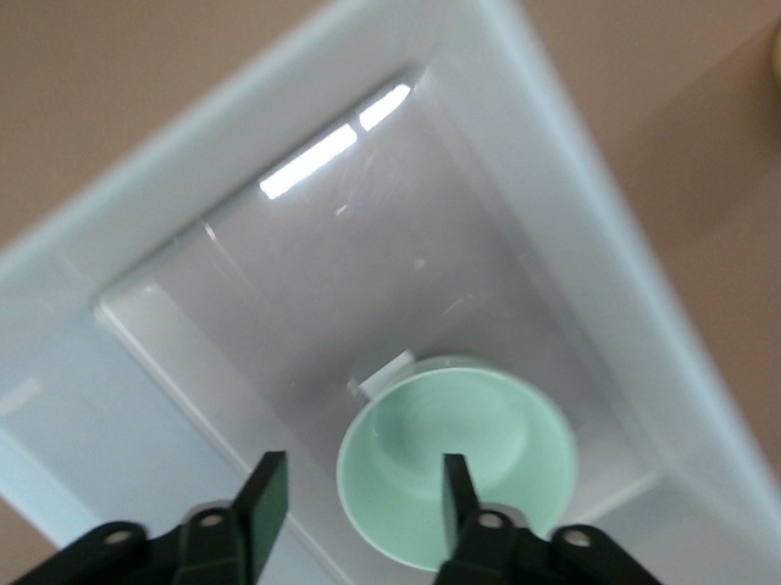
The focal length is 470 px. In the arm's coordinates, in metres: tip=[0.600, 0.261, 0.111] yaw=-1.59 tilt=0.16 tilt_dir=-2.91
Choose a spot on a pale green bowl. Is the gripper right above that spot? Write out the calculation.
Pale green bowl: at (448, 405)
Where the gripper would land: (368, 355)
Offset right in the picture ≈ 0.048 m
Offset up in the picture ≈ -0.034 m
Picture right, in the arm's axes = (cos(yaw), sin(yaw)) = (cos(-1.59), sin(-1.59)) = (-0.019, -1.000)
Picture up, in the arm's axes = (-sin(yaw), cos(yaw)) = (1.000, -0.019)
Move = offset right · picture right + offset up · picture up = 0.048 · (-0.019, -1.000) + (-0.034) · (1.000, -0.019) = (-0.035, -0.047) m
Goal = tip + move = (0.600, 0.261) + (-0.035, -0.047) = (0.565, 0.214) m
Distance to move = √((-0.035)² + (-0.047)²) = 0.059 m
Lined up (within 0.02 m)? 0.059 ≥ 0.02, so no
